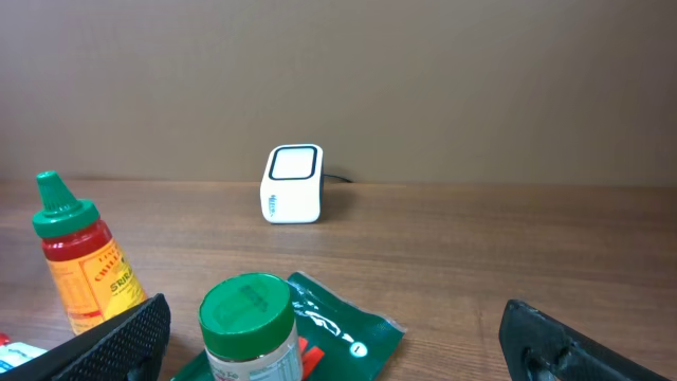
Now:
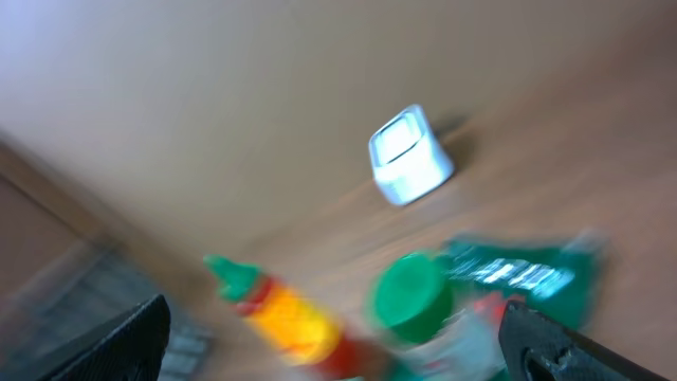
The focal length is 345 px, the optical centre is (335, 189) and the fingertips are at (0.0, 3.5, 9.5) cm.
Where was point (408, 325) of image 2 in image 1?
[241, 339]
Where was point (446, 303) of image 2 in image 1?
[285, 331]
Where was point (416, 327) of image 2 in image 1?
[246, 343]
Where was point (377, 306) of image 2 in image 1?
[214, 307]
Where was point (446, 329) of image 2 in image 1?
[271, 355]
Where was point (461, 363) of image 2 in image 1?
out of view
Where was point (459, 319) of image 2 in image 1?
[286, 350]
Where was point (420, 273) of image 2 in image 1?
[272, 295]
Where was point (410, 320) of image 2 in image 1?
[245, 335]
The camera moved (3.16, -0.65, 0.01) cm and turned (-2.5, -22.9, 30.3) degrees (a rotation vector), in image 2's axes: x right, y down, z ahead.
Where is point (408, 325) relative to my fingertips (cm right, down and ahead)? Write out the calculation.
Match in image 1: (241, 339)
Lens distortion: small
With the camera's turn undone = (241, 339) rotated by (2.5, 22.9, -30.3) degrees = (460, 315)
Disparity in x = 460 - 408 = 52 px
Pixels from centre = 460 - 335 = 125 px
Depth = (focal length · move right - pixels from centre · move ahead) / disparity = (345 · 3.16 - 125 · 0.01) / 52 = (1090.2 - 1.25) / 52 = 1088.95 / 52 = 20.9 cm
Right of the camera = (x - centre x) · depth / focal length = (408 - 335) · 20.9 / 345 = 4.4 cm
Down from the camera = (y - centre y) · depth / focal length = (325 - 189) · 20.9 / 345 = 8.2 cm
From the fingertips = (right, down, depth) - fingertips = (4.4, 8.2, 20.9) - (0.0, 3.5, 9.5) = (4.4, 4.7, 11.4) cm
Between the fingers? no
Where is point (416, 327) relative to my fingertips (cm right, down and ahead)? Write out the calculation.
Match in image 1: (246, 343)
Lens distortion: small
With the camera's turn undone = (246, 343) rotated by (2.5, 22.9, -30.3) degrees = (467, 317)
Disparity in x = 467 - 416 = 51 px
Pixels from centre = 467 - 335 = 132 px
Depth = (focal length · move right - pixels from centre · move ahead) / disparity = (345 · 3.16 - 132 · 0.01) / 51 = (1090.2 - 1.32) / 51 = 1088.88 / 51 = 21.4 cm
Right of the camera ≈ 5.1 cm
Down from the camera ≈ 8.7 cm
From the fingertips = (right, down, depth) - fingertips = (5.1, 8.7, 21.4) - (0.0, 3.5, 9.5) = (5.1, 5.2, 11.9) cm
Between the fingers? no
